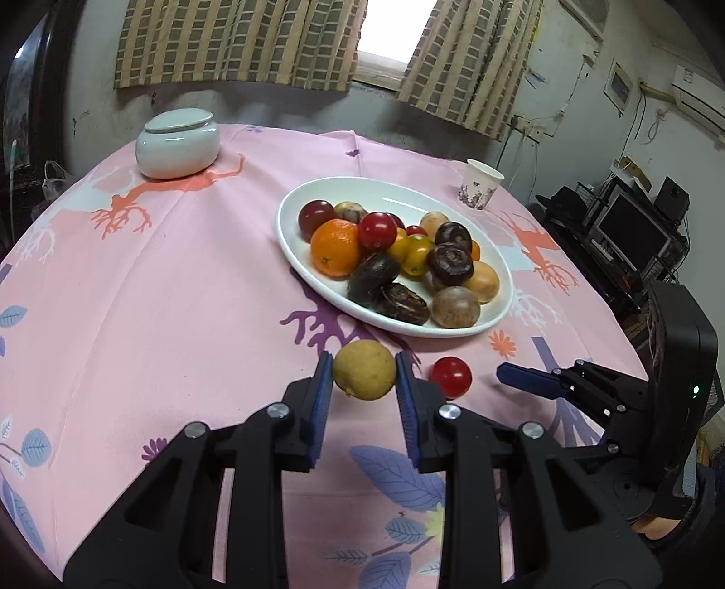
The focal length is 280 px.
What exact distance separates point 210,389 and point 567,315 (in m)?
0.404

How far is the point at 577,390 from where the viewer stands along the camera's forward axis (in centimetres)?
14.2

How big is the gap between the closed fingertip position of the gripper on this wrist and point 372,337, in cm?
6.9

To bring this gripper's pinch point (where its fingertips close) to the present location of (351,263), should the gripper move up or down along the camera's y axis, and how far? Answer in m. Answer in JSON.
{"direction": "up", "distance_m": 0.053}

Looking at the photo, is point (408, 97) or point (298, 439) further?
point (408, 97)

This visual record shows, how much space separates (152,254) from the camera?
199 millimetres

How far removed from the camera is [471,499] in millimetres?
44

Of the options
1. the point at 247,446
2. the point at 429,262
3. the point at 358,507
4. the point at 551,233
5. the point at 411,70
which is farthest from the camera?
the point at 551,233

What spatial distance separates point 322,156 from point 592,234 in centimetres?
159.1

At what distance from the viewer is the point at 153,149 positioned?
25.4cm

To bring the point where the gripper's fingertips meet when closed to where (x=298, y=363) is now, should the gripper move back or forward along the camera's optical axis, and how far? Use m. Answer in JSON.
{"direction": "forward", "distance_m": 0.048}

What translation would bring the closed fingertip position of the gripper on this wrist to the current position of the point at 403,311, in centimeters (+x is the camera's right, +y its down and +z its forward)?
(2.9, -1.8, 6.2)

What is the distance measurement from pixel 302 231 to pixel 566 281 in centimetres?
39.7

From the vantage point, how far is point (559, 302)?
1.038 feet

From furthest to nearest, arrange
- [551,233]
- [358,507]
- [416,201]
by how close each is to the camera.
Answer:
[551,233]
[416,201]
[358,507]

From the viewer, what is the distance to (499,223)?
443 mm

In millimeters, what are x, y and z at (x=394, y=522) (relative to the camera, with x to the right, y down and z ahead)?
(19, 134, 116)

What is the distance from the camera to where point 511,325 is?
26.3 cm

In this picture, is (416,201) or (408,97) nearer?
(416,201)

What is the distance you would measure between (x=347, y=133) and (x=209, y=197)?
1.267ft

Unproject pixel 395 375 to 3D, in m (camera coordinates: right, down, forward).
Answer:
(0.014, 0.037, 0.113)

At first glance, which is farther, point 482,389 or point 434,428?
point 482,389

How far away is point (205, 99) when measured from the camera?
2.334 ft

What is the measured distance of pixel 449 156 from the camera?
1.043 meters

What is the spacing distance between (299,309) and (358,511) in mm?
146

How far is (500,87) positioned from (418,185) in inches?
27.68

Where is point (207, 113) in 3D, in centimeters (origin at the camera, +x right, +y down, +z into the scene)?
(-22.6, -25.4, 30.2)
